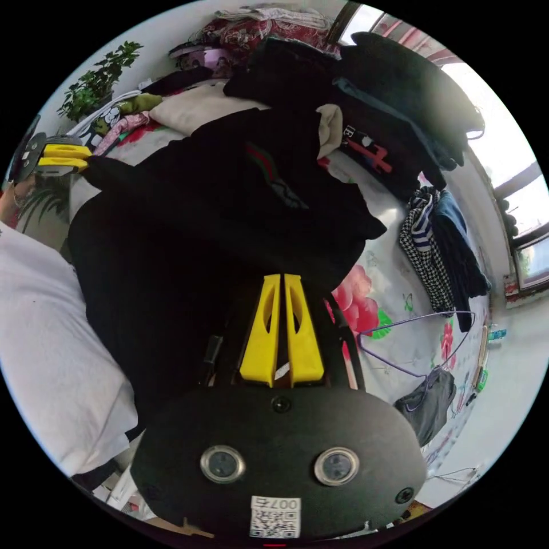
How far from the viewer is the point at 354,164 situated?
383mm

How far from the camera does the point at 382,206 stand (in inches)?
14.59

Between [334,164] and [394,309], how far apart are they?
407mm

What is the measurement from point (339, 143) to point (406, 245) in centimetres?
34.2

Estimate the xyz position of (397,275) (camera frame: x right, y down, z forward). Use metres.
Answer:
(0.302, -0.012, 0.332)

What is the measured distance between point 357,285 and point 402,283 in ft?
0.535

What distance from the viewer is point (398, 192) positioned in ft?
1.246

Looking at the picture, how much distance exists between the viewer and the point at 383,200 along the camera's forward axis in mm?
378

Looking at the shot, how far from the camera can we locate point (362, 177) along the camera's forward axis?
378 millimetres

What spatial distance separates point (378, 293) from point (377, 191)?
309 millimetres

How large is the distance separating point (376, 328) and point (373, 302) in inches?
2.18

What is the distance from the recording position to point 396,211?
38.3cm

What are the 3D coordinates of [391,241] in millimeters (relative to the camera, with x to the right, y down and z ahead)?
(304, -102, 350)

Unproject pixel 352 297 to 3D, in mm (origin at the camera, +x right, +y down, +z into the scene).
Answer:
(150, 33, 291)

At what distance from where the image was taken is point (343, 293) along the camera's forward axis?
0.287m

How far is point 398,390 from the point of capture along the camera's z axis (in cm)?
27.7

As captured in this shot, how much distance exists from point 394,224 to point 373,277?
0.208 m

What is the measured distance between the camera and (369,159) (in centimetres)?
34.9
